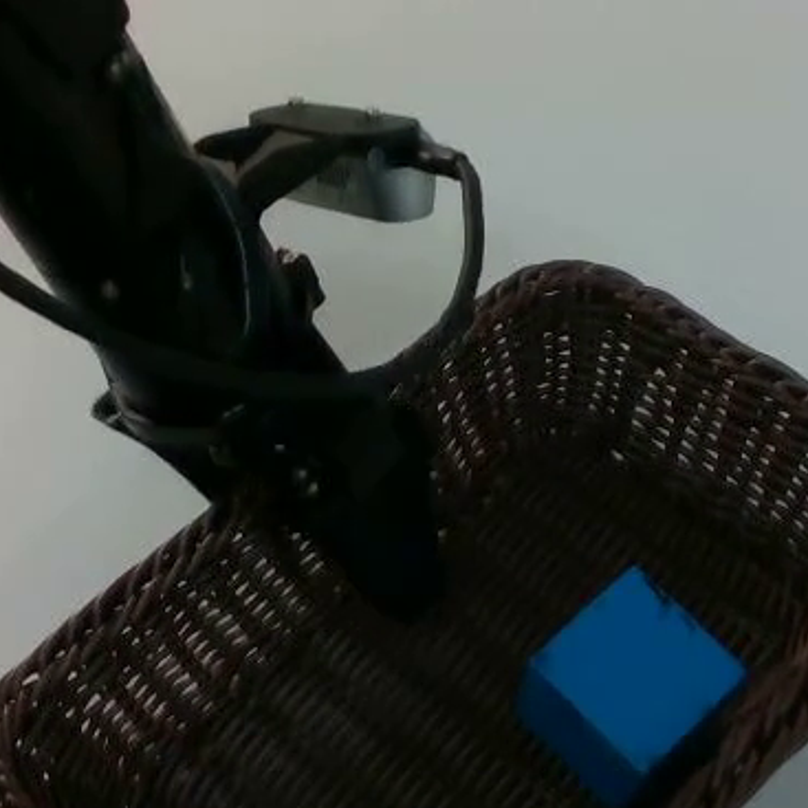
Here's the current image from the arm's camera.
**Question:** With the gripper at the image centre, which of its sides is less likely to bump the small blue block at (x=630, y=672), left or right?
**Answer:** Left

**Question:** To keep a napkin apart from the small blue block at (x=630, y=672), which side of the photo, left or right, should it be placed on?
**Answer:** Left

